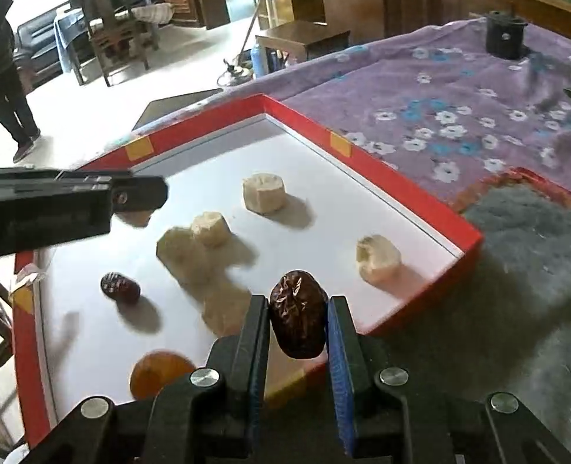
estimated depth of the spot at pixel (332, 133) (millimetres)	270
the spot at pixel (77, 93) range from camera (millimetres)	2707
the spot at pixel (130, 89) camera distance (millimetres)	2466
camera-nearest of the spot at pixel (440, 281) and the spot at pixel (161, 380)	spot at pixel (161, 380)
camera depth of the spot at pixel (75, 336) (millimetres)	192
